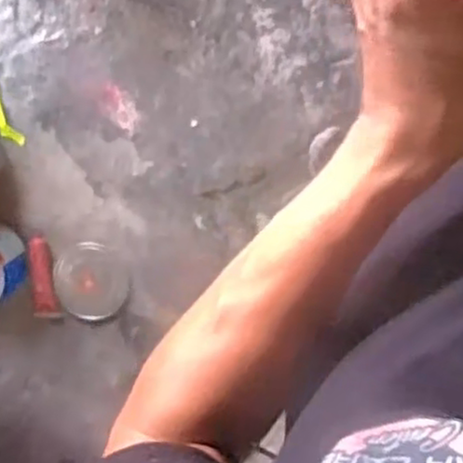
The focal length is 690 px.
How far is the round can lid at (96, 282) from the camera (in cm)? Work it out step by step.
Edge pixels: (91, 241), (91, 324)
Actual size ≈ 17.3 cm
Size in pixels = 324 - 241 = 83 px
Distance = focal length * actual size / size in pixels = 690 * 17.3 / 83 = 143.8 cm
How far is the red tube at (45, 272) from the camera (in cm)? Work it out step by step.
Edge pixels: (35, 235), (49, 318)
Actual size ≈ 17.9 cm
Size in pixels = sqrt((49 - 35)^2 + (318 - 235)^2) = 84 px
Distance = focal length * actual size / size in pixels = 690 * 17.9 / 84 = 147.0 cm
